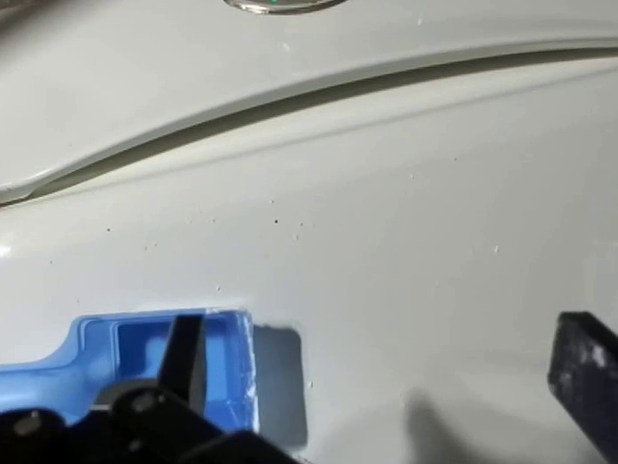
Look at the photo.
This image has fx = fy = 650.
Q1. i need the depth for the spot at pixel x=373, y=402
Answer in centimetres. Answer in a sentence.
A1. The distance between the lens and the spot at pixel x=373, y=402 is 32.9 cm.

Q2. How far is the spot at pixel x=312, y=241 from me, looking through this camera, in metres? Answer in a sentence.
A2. The range from the camera to the spot at pixel x=312, y=241 is 0.330 m.

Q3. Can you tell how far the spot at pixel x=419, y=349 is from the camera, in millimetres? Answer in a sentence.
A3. Looking through the camera, the spot at pixel x=419, y=349 is about 333 mm away.

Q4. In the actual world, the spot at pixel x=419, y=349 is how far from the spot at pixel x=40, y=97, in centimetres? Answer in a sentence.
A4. The spot at pixel x=419, y=349 and the spot at pixel x=40, y=97 are 24.2 cm apart.

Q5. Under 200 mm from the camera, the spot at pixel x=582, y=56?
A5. no

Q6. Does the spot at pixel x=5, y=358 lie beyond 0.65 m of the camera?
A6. no

